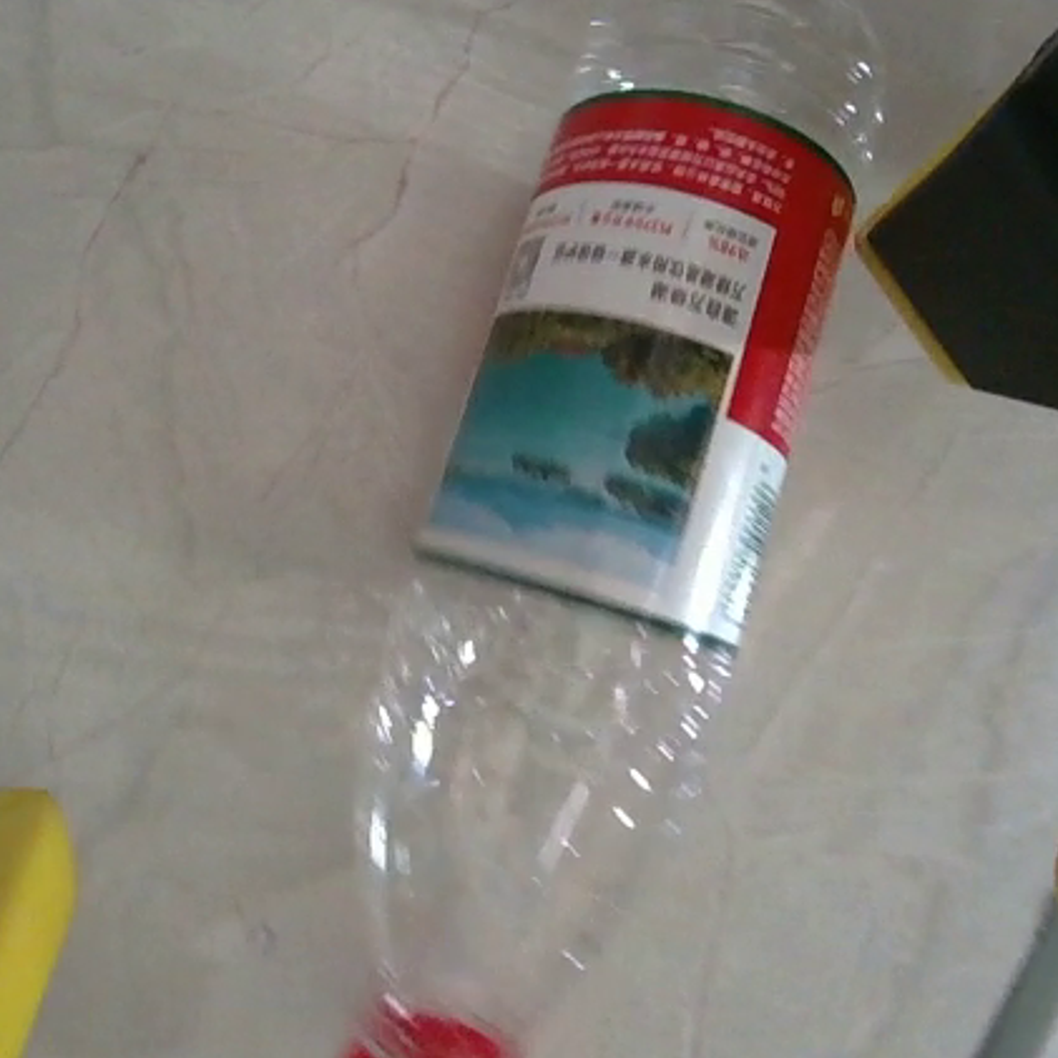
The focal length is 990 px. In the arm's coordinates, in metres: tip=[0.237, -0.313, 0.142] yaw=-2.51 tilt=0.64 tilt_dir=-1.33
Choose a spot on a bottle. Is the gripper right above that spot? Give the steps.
Bottle: at (539, 714)
Where the gripper would land: (404, 707)
Gap right in the image ≈ 0.029 m
Gap up in the image ≈ -0.003 m
Image right, in the arm's axes = (cos(yaw), sin(yaw)) = (cos(-2.51), sin(-2.51)) = (-0.807, -0.590)
Image up, in the arm's axes = (-sin(yaw), cos(yaw)) = (0.590, -0.807)
Move = gap right * image right + gap up * image up = 0.029 * (-0.807, -0.590) + (-0.003) * (0.590, -0.807) = (-0.025, -0.015) m
Goal = tip + move = (0.237, -0.313) + (-0.025, -0.015) = (0.212, -0.328) m
Length of the move = sqrt((-0.025)^2 + (-0.015)^2) = 0.029 m
Lined up (within 0.02 m)? 0.029 >= 0.02, so no
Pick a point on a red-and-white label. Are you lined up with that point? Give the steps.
Red-and-white label: at (616, 458)
Where the gripper would land: (404, 707)
Gap right in the image ≈ 0.027 m
Gap up in the image ≈ 0.045 m
Image right, in the arm's axes = (cos(yaw), sin(yaw)) = (cos(-2.51), sin(-2.51)) = (-0.807, -0.590)
Image up, in the arm's axes = (-sin(yaw), cos(yaw)) = (0.590, -0.807)
Move = gap right * image right + gap up * image up = 0.027 * (-0.807, -0.590) + 0.045 * (0.590, -0.807) = (0.005, -0.052) m
Goal = tip + move = (0.237, -0.313) + (0.005, -0.052) = (0.242, -0.365) m
Length of the move = sqrt(0.005^2 + (-0.052)^2) = 0.052 m
Lined up (within 0.02 m)? 0.052 >= 0.02, so no
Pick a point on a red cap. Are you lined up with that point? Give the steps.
Red cap: at (433, 1031)
Where the gripper would land: (404, 707)
Gap right in the image ≈ 0.006 m
Gap up in the image ≈ -0.064 m
Image right, in the arm's axes = (cos(yaw), sin(yaw)) = (cos(-2.51), sin(-2.51)) = (-0.807, -0.590)
Image up, in the arm's axes = (-sin(yaw), cos(yaw)) = (0.590, -0.807)
Move = gap right * image right + gap up * image up = 0.006 * (-0.807, -0.590) + (-0.064) * (0.590, -0.807) = (-0.043, 0.048) m
Goal = tip + move = (0.237, -0.313) + (-0.043, 0.048) = (0.194, -0.265) m
Length of the move = sqrt((-0.043)^2 + 0.048^2) = 0.064 m
Lined up (within 0.02 m)? 0.064 >= 0.02, so no
